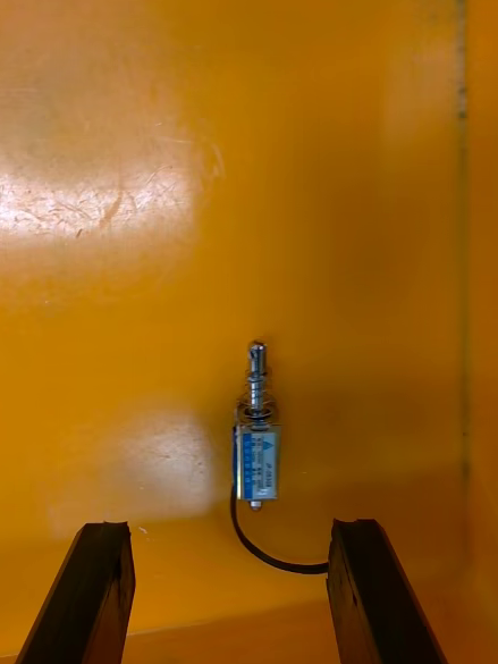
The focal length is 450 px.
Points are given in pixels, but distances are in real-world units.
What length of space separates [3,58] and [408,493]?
19.0cm

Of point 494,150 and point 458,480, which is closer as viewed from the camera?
point 494,150

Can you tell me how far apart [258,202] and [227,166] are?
0.54 inches

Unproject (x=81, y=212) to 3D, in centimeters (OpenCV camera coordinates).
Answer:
(-4.9, -3.5, 12.8)

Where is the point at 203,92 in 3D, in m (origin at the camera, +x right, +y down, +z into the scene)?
(-0.013, -0.066, 0.121)

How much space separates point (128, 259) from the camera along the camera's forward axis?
0.133 metres

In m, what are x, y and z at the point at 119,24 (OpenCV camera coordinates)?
(-0.034, -0.082, 0.115)

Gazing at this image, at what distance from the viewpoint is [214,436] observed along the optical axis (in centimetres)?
15.4

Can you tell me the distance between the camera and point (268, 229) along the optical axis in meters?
0.134

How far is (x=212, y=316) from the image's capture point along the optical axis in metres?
0.141

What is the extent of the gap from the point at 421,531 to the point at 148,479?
10.6 cm

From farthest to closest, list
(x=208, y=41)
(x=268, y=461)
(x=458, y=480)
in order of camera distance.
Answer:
1. (x=458, y=480)
2. (x=268, y=461)
3. (x=208, y=41)

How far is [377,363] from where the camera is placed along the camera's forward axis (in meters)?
0.151

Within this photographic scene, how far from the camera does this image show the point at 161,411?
0.491 feet

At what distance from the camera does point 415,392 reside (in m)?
0.155

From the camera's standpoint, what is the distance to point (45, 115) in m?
0.120

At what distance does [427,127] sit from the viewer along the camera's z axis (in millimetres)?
129

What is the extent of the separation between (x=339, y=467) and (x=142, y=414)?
7.3 centimetres

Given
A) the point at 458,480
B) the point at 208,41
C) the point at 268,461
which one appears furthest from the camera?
the point at 458,480

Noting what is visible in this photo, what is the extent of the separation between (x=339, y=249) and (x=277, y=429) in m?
0.059

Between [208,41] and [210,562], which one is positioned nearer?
[208,41]

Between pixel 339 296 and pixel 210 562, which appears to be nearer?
pixel 339 296

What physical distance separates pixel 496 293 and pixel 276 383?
0.072 m
